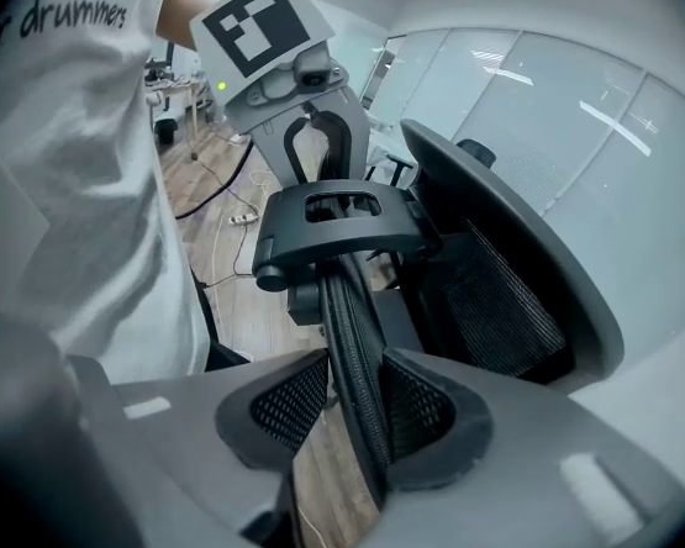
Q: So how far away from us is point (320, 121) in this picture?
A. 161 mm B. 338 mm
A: A. 161 mm
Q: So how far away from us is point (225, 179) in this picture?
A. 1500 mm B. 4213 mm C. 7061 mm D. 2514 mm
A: A. 1500 mm
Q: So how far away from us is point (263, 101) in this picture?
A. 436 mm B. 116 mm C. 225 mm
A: B. 116 mm
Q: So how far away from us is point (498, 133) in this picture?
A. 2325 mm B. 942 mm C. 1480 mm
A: B. 942 mm
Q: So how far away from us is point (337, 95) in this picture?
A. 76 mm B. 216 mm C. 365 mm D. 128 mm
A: D. 128 mm
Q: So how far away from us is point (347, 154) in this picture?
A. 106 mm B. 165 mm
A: B. 165 mm
